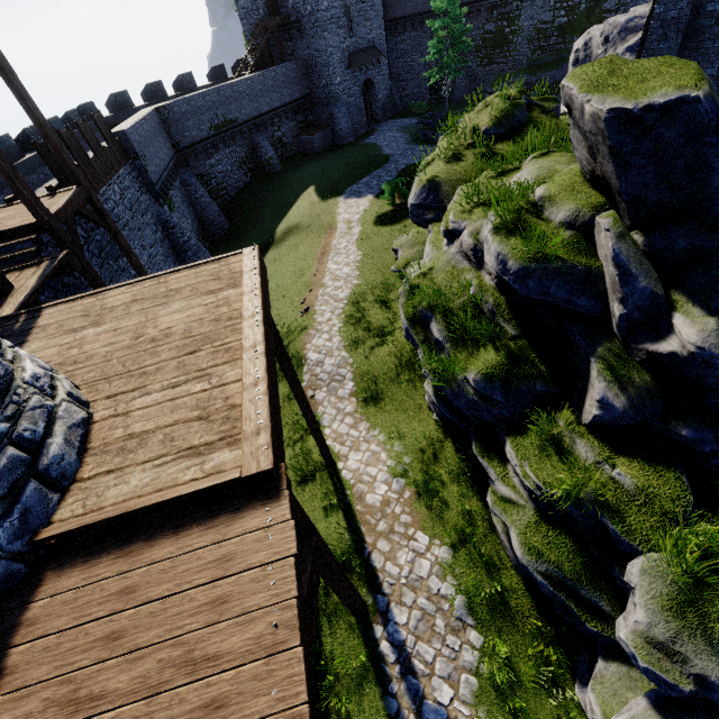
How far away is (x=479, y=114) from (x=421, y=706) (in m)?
16.7

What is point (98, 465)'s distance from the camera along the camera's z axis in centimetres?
388

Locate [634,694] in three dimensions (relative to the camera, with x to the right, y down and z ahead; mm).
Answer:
(3916, 4781, 5125)

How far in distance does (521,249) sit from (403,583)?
23.2ft

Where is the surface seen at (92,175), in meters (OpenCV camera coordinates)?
(-10.63, -7.32, 14.32)

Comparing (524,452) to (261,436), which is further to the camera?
(524,452)

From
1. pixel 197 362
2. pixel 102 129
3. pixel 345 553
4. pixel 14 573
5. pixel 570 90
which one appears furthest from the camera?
pixel 102 129

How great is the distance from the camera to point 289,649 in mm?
2582

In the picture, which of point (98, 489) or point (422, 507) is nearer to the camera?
point (98, 489)

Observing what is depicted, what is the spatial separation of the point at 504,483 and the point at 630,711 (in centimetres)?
321

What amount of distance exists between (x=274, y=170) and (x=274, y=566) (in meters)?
35.1

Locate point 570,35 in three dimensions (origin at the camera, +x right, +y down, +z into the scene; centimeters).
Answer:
(1939, -2984, 3309)

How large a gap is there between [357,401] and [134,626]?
8.99 meters

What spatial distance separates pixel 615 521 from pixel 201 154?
32.7 m

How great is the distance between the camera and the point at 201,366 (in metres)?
4.79

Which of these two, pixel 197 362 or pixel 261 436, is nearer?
pixel 261 436

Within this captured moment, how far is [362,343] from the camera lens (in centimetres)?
1312

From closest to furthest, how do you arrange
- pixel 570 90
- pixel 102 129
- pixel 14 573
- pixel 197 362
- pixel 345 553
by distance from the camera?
pixel 14 573 < pixel 197 362 < pixel 570 90 < pixel 345 553 < pixel 102 129

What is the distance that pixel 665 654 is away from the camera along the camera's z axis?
4574 mm

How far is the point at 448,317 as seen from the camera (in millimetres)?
8547

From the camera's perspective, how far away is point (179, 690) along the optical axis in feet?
8.22

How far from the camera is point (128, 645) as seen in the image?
9.04ft

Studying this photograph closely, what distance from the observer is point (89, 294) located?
273 inches
